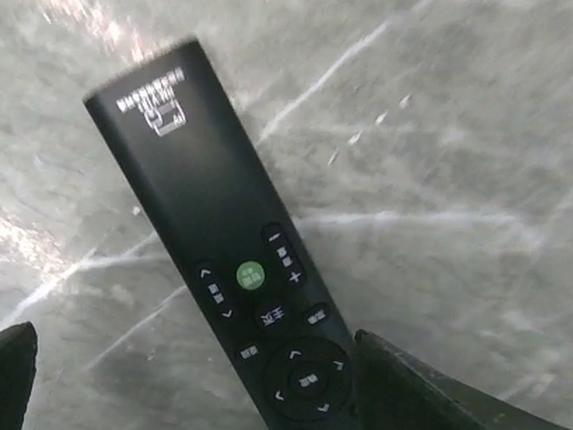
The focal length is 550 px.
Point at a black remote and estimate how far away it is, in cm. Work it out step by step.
Position in the image: (168, 125)
Endpoints: (195, 296), (302, 240)
Size in pixels = sqrt((302 - 195)**2 + (296 - 240)**2) = 121 px
Real size ~ 3.8 cm
Distance from the camera = focal length * real size / size in pixels = 550 * 3.8 / 121 = 17.3 cm
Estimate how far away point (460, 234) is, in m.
0.186
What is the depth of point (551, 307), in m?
0.191
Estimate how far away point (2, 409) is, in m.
0.126
